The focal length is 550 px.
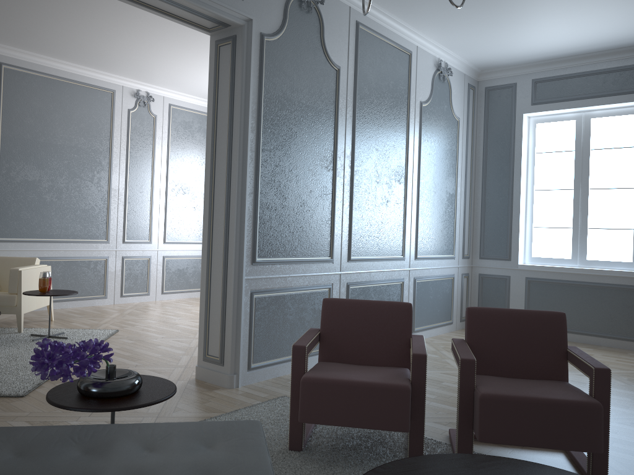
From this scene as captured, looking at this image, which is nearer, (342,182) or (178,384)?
(178,384)

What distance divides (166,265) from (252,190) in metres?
4.22

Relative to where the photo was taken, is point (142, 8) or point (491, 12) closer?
point (142, 8)

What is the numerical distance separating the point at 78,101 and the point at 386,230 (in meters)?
3.97

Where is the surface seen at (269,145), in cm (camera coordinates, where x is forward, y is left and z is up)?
(348, 30, 53)

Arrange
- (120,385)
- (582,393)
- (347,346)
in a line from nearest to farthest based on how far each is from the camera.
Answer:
1. (120,385)
2. (582,393)
3. (347,346)

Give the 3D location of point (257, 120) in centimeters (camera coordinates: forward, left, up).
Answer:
(340, 37, 66)

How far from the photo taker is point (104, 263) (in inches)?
258

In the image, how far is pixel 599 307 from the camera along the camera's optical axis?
513 cm

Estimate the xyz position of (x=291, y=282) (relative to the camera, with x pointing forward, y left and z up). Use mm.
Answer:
(3671, 172, -364)

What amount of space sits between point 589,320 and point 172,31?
471 cm

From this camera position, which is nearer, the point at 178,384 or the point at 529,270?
the point at 178,384

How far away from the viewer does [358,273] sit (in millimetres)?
4274

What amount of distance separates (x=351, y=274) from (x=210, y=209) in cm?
131

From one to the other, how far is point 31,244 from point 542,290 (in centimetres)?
534

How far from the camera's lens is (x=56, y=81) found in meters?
6.05

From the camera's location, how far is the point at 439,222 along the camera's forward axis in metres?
5.31

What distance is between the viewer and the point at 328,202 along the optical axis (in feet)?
13.0

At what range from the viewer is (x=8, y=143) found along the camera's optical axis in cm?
569

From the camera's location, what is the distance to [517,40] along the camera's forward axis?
4918 millimetres

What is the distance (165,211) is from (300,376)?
5268 mm

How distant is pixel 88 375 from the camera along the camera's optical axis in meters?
1.71

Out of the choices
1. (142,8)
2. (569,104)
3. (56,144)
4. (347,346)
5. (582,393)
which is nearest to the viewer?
(582,393)
